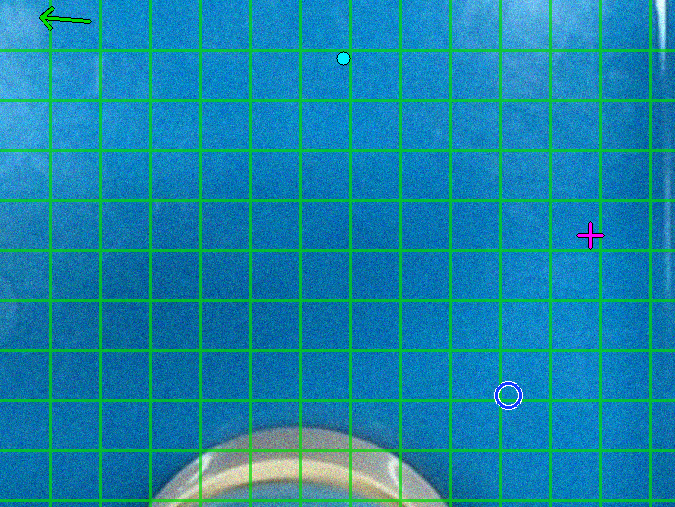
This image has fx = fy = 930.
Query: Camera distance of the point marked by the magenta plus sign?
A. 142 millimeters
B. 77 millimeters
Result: A. 142 millimeters
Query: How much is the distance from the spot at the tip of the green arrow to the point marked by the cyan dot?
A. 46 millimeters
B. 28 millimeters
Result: A. 46 millimeters
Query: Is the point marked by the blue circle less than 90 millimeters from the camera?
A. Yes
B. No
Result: B. No
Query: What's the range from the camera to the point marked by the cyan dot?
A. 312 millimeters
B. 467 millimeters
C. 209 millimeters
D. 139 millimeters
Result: D. 139 millimeters
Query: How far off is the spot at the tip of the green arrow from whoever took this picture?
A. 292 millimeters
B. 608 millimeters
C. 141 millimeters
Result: C. 141 millimeters
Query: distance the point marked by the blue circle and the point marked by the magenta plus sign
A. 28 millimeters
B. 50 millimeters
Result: A. 28 millimeters
